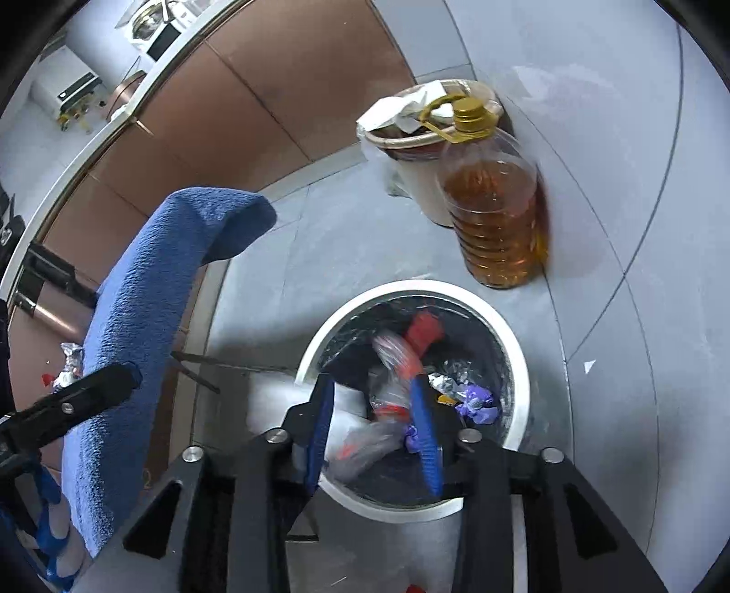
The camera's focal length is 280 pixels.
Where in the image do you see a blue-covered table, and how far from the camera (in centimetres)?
I don't see any blue-covered table in this image.
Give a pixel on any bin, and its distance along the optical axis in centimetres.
column 516, row 365, 21cm
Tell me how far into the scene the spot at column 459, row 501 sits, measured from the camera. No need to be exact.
18cm
